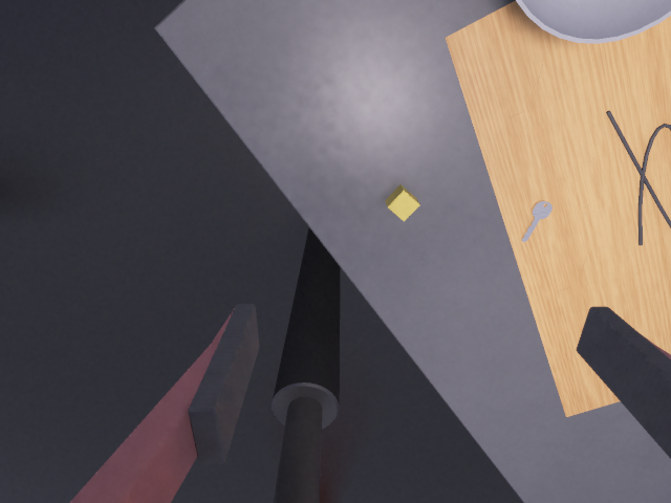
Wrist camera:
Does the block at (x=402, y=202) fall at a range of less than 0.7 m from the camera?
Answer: Yes
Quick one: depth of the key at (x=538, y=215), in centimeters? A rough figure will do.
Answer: 40 cm
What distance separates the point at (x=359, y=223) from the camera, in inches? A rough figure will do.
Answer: 16 in
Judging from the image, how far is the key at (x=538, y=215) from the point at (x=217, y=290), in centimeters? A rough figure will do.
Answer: 124 cm
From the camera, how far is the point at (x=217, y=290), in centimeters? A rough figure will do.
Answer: 143 cm
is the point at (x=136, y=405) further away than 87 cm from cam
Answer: Yes
